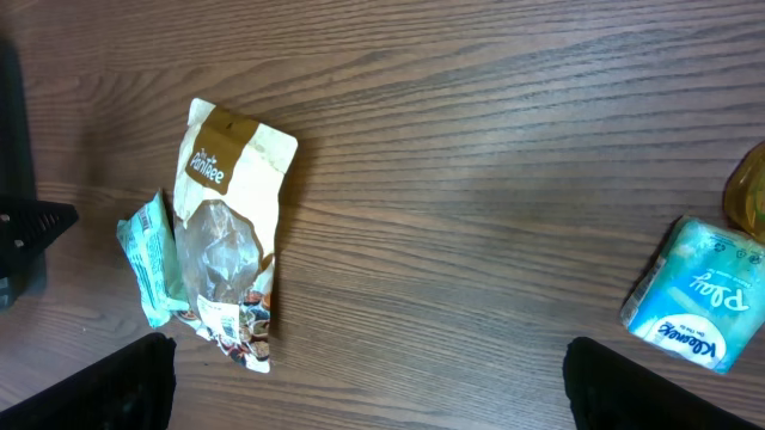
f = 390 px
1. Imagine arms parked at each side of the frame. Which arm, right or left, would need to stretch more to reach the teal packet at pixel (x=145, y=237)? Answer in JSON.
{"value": "right"}
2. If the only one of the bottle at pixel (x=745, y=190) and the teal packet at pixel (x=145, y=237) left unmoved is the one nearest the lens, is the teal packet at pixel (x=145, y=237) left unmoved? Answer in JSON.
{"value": "no"}
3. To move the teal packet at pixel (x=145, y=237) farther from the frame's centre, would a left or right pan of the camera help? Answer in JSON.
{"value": "right"}
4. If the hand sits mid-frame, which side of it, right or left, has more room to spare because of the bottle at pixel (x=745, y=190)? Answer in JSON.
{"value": "left"}
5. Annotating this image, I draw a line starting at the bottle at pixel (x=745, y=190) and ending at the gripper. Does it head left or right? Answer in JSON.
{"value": "left"}
